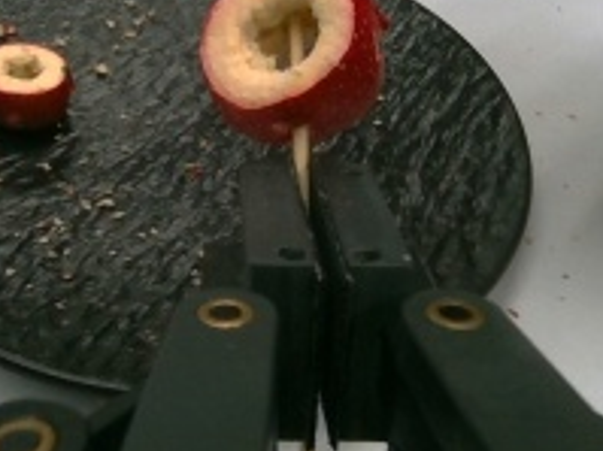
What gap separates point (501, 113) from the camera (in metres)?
0.222

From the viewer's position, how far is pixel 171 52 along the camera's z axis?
0.238 meters

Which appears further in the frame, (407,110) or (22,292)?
(407,110)

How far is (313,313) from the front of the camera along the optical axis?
78mm

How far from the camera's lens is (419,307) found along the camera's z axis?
0.072 meters

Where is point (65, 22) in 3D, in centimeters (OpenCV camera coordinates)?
(-8.9, -7.6, 23.5)

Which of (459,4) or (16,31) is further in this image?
(459,4)

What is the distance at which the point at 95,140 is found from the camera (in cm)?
20.4

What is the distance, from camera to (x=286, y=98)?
0.086 metres

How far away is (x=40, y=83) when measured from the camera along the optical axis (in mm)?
190

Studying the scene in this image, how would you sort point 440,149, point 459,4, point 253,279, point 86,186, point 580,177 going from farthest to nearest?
point 459,4
point 580,177
point 440,149
point 86,186
point 253,279

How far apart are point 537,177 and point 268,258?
0.183 meters

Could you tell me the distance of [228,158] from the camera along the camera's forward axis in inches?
8.21

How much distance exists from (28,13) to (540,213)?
0.195 m

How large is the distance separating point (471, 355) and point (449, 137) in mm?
162

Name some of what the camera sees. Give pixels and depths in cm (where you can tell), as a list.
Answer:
- smaller ring [22,83]
- plate [43,264]: 16.5 cm
- red cored fruit ring [292,46]

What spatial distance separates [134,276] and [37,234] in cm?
3.0

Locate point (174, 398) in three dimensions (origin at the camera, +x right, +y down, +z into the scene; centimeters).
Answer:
(-1.1, 1.5, 5.9)
